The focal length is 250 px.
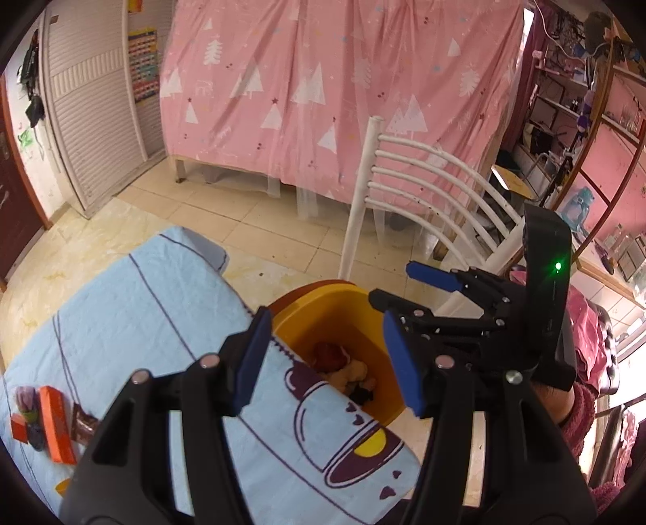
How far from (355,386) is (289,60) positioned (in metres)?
1.36

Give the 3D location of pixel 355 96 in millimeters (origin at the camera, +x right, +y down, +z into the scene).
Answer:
(132, -744, 992)

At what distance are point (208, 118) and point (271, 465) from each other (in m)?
1.59

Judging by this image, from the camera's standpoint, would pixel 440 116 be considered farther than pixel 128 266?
Yes

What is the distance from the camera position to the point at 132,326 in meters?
0.20

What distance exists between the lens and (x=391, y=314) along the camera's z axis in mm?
117

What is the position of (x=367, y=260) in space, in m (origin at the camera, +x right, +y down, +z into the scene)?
(0.212, 0.024, 1.300)

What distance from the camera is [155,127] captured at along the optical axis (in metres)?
1.67

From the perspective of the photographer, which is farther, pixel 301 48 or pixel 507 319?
pixel 301 48

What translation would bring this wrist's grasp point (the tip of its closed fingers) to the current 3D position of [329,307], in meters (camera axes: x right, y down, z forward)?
(0.005, 0.055, 0.292)

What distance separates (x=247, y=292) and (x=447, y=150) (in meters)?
1.16

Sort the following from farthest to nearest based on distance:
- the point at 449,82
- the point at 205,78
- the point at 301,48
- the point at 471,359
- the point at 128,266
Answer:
the point at 205,78, the point at 301,48, the point at 449,82, the point at 128,266, the point at 471,359

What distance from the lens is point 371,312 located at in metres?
0.41

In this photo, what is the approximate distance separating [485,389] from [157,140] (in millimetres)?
2619

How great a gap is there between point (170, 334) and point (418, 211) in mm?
1179

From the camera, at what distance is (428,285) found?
1.21 meters

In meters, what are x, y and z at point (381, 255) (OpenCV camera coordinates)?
(0.295, 0.001, 1.328)

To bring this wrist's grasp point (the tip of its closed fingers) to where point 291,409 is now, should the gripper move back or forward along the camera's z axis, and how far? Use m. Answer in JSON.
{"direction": "forward", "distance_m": 0.047}

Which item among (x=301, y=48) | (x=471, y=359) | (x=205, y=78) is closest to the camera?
(x=471, y=359)

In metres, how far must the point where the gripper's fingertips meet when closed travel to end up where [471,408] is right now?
0.09

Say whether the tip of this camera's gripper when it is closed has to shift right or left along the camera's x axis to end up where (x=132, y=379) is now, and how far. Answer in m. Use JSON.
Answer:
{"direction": "left", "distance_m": 0.069}

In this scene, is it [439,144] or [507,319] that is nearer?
[507,319]

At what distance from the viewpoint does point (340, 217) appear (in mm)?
1479

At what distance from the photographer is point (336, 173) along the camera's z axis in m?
1.20

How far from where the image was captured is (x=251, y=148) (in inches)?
49.60

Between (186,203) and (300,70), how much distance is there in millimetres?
1120

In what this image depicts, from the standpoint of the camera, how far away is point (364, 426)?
17.4cm
